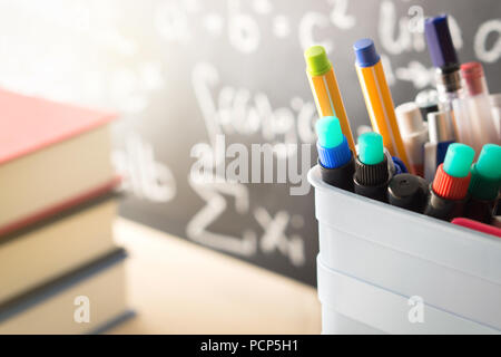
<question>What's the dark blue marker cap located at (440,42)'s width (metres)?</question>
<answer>0.012 m.</answer>
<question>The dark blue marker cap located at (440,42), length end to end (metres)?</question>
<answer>0.024 m.</answer>
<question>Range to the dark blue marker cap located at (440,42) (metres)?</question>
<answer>0.500 m.</answer>
